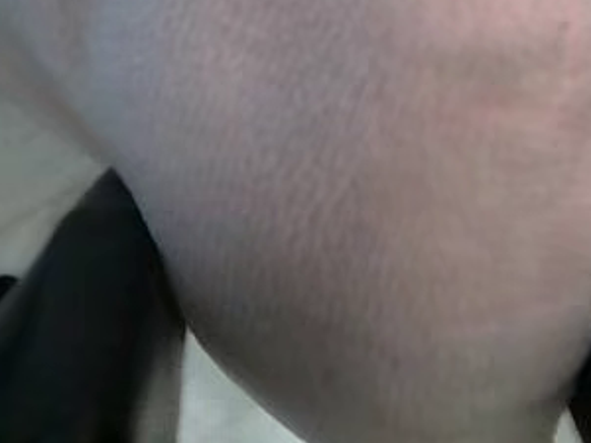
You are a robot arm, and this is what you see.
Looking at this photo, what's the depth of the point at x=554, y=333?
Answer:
roughly 2.5 inches
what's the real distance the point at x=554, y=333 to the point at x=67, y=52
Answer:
roughly 1.8 inches
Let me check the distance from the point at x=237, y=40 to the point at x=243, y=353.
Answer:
roughly 1.1 inches
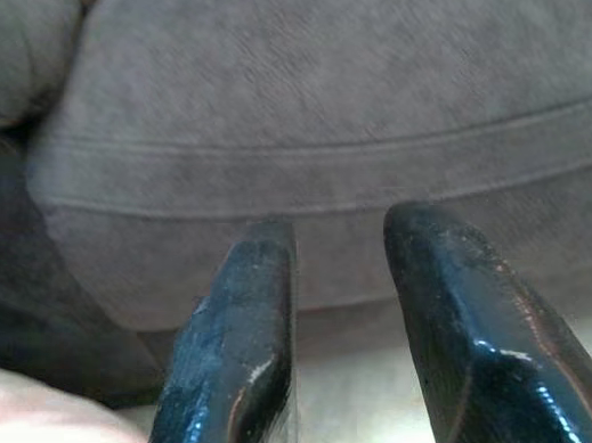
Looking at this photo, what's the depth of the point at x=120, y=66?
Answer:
roughly 11.1 inches
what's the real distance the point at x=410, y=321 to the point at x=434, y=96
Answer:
roughly 8.7 inches
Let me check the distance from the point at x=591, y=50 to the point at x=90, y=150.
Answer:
roughly 11.8 inches
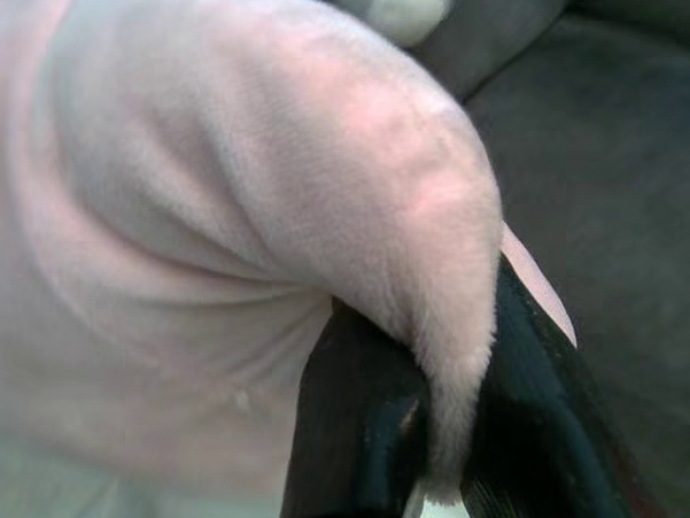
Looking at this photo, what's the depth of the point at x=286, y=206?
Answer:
roughly 2.4 inches
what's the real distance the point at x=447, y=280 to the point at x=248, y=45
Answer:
roughly 1.7 inches
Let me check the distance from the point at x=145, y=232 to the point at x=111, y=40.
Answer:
roughly 1.4 inches
